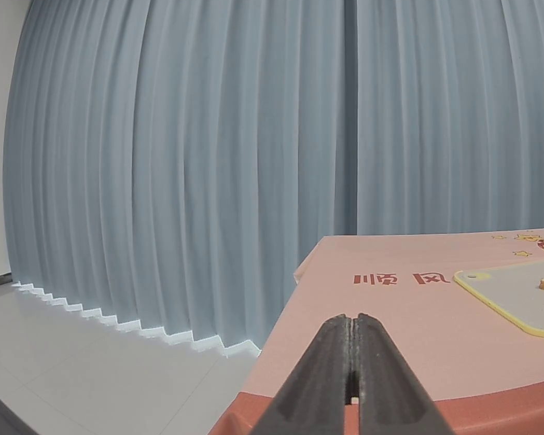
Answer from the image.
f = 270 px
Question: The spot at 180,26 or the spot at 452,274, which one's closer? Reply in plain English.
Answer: Going with the spot at 452,274.

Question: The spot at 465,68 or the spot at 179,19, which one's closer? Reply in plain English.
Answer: Going with the spot at 465,68.

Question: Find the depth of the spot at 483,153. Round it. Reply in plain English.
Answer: 0.95 meters, roughly.

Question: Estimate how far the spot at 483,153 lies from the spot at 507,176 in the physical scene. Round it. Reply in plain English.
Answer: About 0.17 meters.

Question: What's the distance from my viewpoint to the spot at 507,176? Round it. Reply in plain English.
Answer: Around 0.93 meters.

